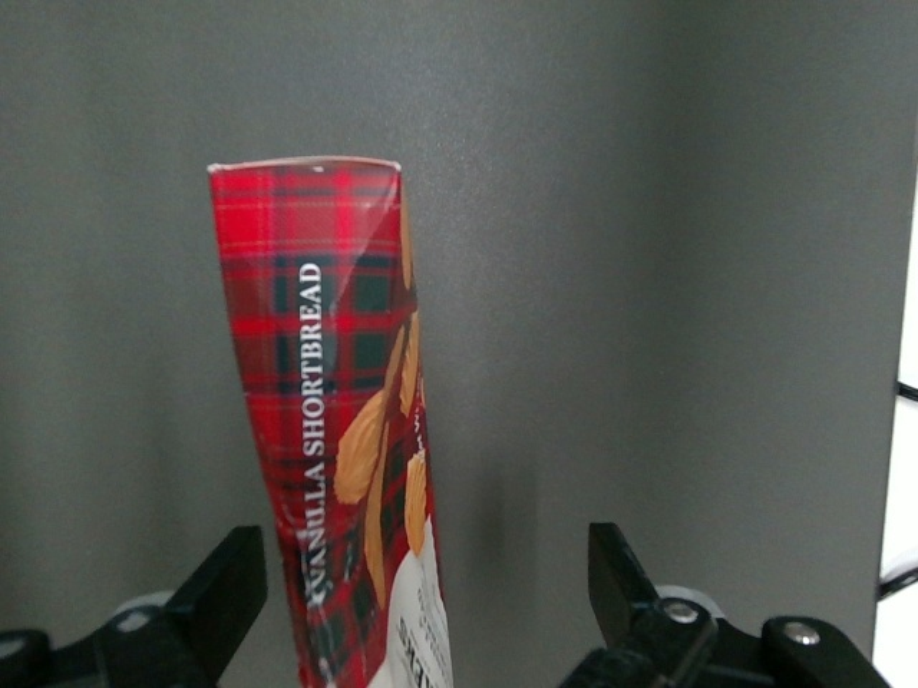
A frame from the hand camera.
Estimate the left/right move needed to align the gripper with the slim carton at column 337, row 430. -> Left 15 millimetres
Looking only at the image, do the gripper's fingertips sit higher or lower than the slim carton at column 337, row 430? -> Lower
